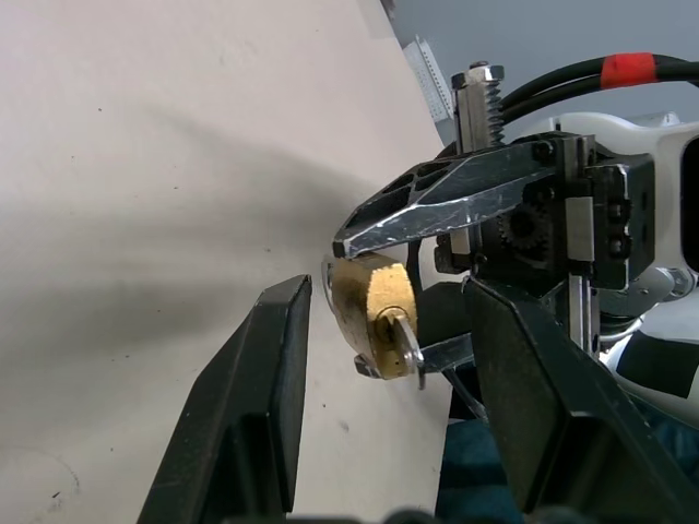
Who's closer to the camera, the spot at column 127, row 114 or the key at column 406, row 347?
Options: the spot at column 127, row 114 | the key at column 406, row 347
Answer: the key at column 406, row 347
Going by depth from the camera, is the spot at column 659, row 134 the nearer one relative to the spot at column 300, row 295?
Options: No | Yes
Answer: No
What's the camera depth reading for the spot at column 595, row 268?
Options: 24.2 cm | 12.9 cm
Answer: 12.9 cm
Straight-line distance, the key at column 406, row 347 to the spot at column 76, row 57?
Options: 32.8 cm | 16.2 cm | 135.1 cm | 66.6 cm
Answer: 16.2 cm
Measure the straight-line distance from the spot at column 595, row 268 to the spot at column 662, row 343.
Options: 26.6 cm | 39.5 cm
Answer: 26.6 cm
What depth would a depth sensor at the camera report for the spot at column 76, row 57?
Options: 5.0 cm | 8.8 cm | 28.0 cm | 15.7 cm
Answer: 15.7 cm
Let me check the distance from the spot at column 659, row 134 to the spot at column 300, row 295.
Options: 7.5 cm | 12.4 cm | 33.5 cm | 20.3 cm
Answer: 12.4 cm
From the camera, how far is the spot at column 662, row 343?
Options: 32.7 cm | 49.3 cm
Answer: 32.7 cm
